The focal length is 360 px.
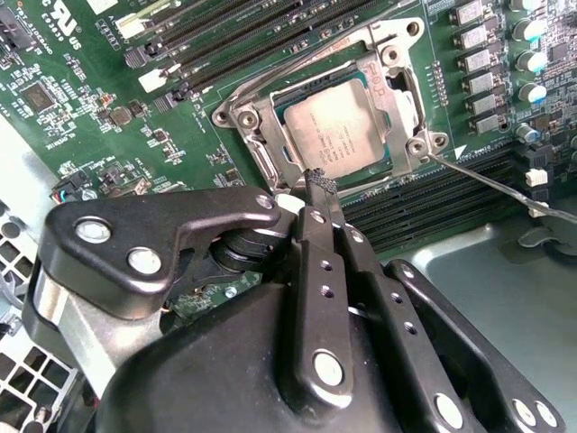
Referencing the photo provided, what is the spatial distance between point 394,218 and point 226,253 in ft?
0.406

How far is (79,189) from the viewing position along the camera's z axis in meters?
0.193

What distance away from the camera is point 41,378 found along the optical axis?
0.674 ft

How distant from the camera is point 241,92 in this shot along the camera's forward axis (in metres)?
0.164

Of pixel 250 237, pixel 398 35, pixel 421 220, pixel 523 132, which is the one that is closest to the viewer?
pixel 250 237

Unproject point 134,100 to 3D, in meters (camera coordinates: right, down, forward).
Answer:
(-0.072, -0.054, 0.167)

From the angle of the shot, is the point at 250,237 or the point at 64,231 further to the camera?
the point at 250,237

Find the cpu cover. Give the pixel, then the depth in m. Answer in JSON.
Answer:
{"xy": [258, 136], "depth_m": 0.175}

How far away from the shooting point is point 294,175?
182 mm

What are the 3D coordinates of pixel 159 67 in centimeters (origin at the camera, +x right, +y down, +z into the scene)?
(-5.4, -6.2, 14.9)

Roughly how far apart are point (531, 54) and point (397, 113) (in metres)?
0.064

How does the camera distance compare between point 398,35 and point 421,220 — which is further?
point 421,220

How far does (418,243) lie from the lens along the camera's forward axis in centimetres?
21.4

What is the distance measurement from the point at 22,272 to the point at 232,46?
189 mm

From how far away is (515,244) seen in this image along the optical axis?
0.197 meters

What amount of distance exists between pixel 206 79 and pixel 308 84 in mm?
47

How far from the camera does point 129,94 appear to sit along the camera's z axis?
166 millimetres

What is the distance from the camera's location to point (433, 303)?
4.11 inches

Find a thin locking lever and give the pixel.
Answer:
[491, 186]
